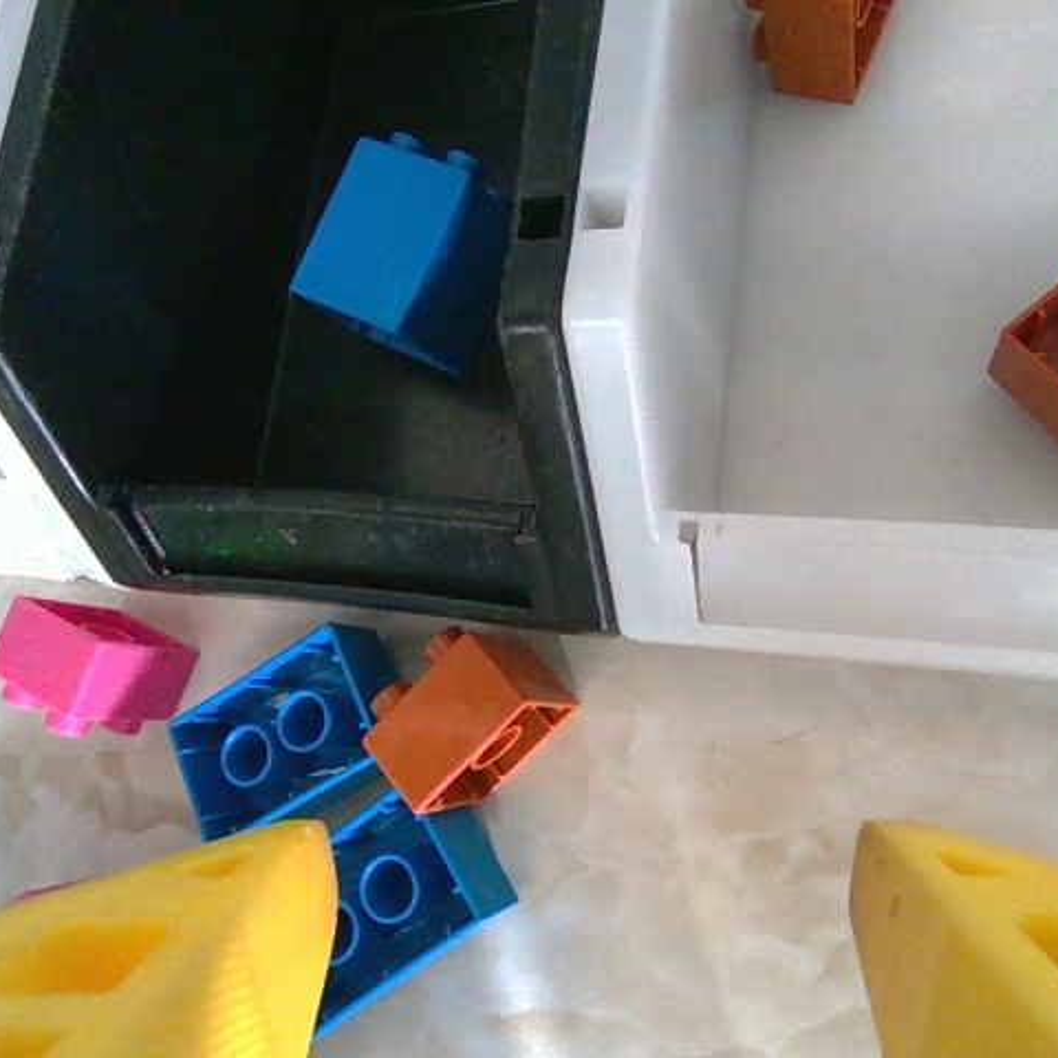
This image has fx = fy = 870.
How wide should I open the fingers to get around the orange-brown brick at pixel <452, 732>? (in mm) 38 mm
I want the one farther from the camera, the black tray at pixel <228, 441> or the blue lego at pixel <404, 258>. the black tray
